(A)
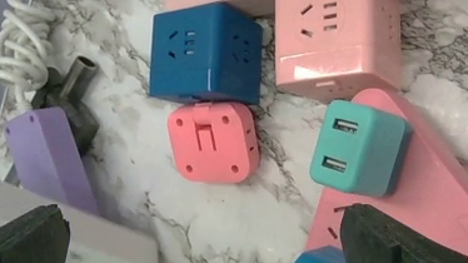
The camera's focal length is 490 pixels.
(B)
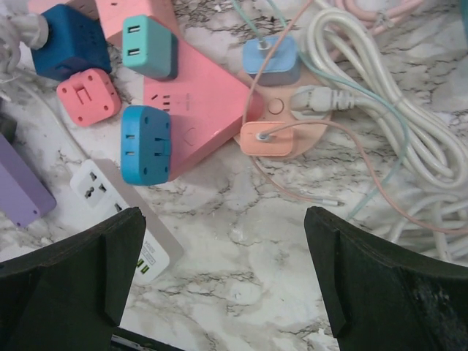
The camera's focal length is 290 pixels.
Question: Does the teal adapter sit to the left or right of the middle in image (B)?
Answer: left

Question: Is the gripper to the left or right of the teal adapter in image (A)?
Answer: left

